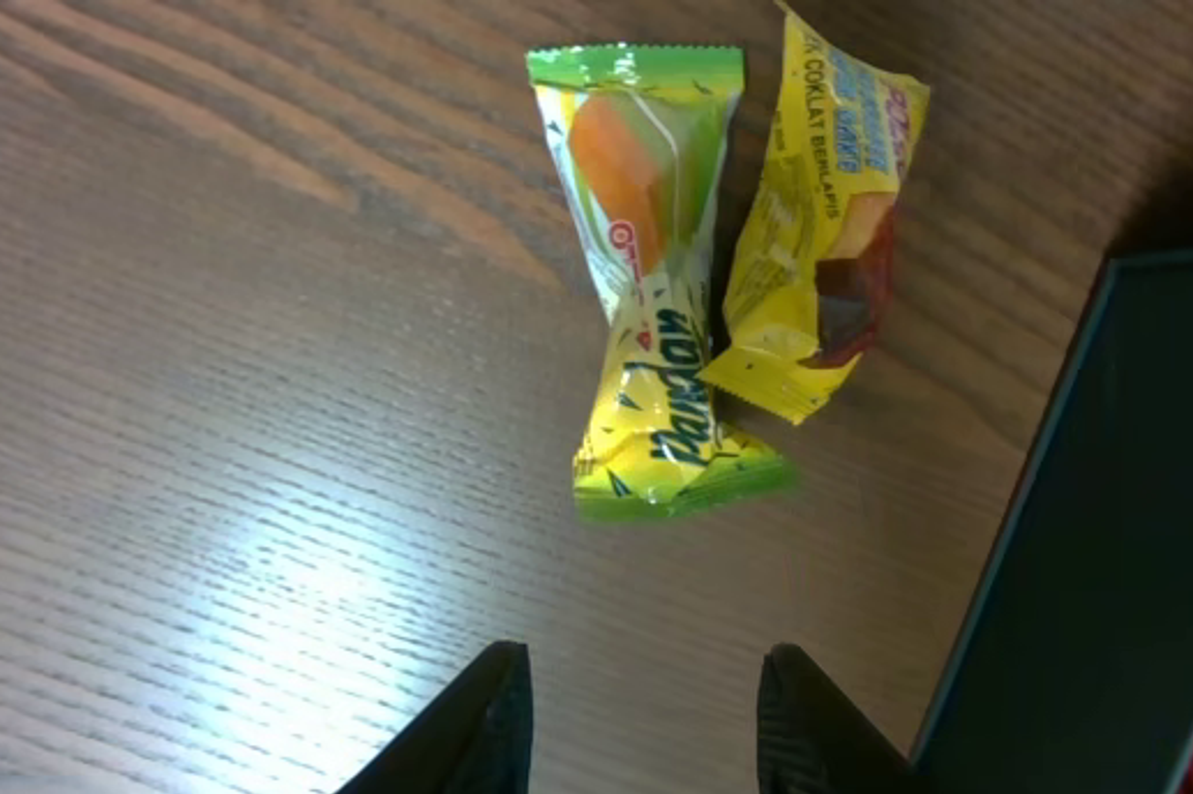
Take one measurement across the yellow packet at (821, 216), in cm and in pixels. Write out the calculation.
True size: about 9.1 cm
Endpoints: (777, 413), (857, 62)
Apparent size = sqrt((857 - 777)^2 + (413 - 62)^2) = 360 px
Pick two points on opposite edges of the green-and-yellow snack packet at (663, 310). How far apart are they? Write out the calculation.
True size: about 12.3 cm
Endpoints: (635, 47), (685, 510)
Apparent size = sqrt((685 - 635)^2 + (510 - 47)^2) = 466 px
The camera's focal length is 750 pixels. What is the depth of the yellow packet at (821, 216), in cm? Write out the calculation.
Depth = focal length * true size / apparent size = 750 * 9.1 / 360 = 19.0 cm
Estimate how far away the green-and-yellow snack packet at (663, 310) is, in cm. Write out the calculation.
Depth = focal length * true size / apparent size = 750 * 12.3 / 466 = 19.8 cm
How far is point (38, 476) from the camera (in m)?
0.20
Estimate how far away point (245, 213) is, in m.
0.20
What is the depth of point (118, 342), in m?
0.20
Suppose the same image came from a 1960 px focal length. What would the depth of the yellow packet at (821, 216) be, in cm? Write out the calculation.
Depth = focal length * true size / apparent size = 1960 * 9.1 / 360 = 49.5 cm
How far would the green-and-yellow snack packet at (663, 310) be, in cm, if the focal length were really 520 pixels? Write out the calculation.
Depth = focal length * true size / apparent size = 520 * 12.3 / 466 = 13.7 cm
